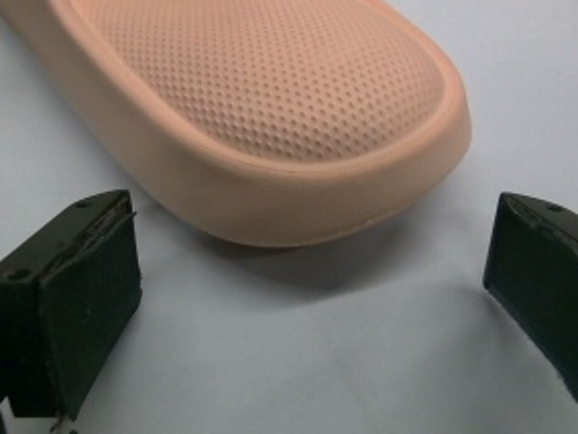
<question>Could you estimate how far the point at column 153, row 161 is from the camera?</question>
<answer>3.8 inches</answer>
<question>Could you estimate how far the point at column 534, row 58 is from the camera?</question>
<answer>6.8 inches</answer>
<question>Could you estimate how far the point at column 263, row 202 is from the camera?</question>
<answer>3.6 inches</answer>
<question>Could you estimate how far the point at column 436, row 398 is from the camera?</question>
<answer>3.9 inches</answer>
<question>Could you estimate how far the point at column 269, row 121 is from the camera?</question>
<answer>3.6 inches</answer>
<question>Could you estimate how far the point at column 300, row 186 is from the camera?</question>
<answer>3.5 inches</answer>
